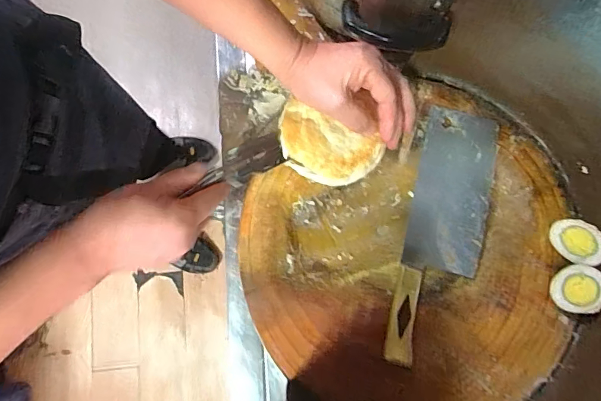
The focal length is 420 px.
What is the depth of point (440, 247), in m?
0.438
